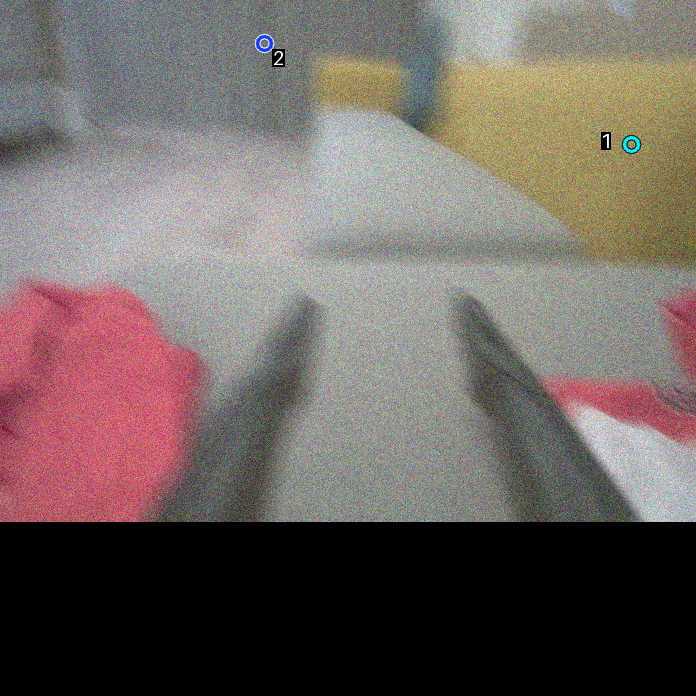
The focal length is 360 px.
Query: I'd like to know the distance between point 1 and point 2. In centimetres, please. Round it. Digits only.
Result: 344
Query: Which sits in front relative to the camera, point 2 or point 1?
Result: point 1
